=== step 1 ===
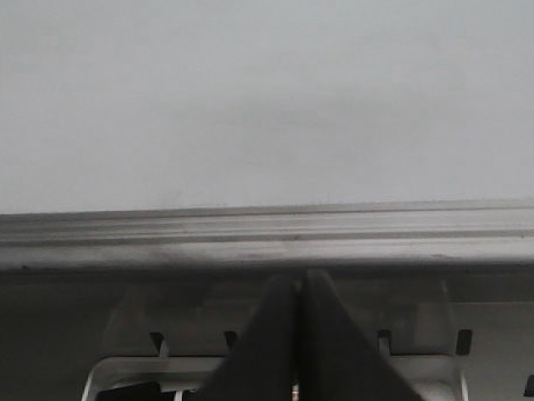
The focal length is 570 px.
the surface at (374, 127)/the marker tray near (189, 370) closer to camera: the surface at (374, 127)
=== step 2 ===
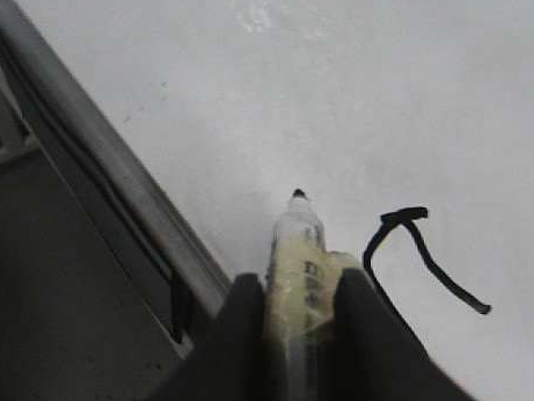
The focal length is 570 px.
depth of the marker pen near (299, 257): 5.3 inches
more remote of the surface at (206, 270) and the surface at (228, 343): the surface at (206, 270)
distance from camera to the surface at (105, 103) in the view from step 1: 7.7 inches
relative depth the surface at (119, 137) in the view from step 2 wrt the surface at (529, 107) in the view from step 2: 4.2 inches
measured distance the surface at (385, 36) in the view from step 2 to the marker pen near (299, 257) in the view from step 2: 6.1 inches
